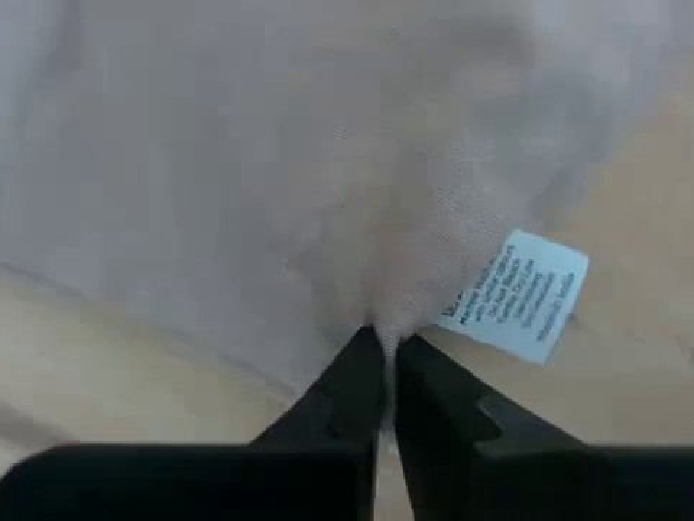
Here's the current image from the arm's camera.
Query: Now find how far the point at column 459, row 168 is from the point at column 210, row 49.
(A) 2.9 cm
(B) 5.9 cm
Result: B
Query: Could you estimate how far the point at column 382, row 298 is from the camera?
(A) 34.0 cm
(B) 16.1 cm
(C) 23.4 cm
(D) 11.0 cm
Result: D
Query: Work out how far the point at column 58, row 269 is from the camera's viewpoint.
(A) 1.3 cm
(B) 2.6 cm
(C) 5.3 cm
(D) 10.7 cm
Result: D
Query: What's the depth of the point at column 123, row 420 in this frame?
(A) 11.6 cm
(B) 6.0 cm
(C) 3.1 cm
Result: A
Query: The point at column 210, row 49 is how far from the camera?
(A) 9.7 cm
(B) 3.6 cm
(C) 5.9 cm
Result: A
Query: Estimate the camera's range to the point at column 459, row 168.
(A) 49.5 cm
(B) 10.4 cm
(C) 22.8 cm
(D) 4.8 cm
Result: B
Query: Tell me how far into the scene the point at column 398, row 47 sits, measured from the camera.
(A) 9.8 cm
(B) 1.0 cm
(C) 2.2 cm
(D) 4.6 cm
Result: A
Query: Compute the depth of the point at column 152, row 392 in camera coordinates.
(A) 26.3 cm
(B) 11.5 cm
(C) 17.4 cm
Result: B
